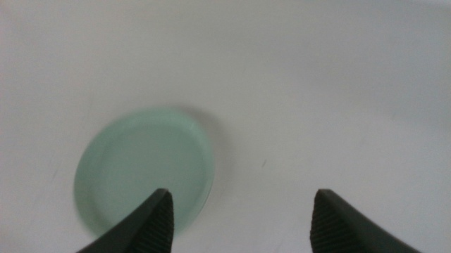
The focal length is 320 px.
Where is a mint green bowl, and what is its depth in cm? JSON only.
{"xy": [148, 154], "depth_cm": 45.3}
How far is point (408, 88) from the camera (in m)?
0.451
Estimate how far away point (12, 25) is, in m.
0.639
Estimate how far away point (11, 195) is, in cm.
46.4
